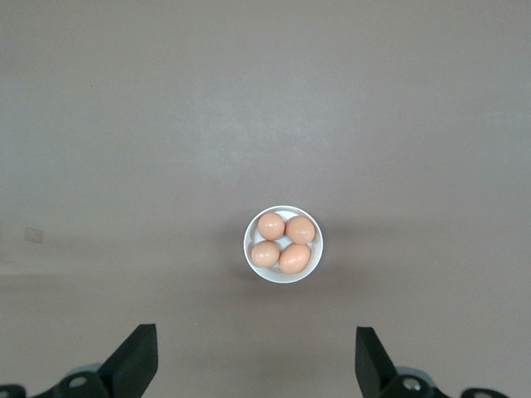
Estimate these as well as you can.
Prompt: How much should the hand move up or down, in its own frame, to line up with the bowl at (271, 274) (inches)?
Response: Shift 3 inches down.

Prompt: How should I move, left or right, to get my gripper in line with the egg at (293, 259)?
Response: For the egg at (293, 259), it's right.

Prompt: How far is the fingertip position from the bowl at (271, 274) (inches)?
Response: Around 14 inches to the bowl.

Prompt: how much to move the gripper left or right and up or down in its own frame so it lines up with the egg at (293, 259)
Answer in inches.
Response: Move the gripper 1 inch right and 2 inches down.

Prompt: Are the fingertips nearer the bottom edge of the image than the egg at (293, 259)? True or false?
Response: True.

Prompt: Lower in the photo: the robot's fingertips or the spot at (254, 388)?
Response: In the photo, the spot at (254, 388) appears lower than the robot's fingertips.

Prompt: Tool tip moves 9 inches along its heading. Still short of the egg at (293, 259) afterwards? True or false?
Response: True

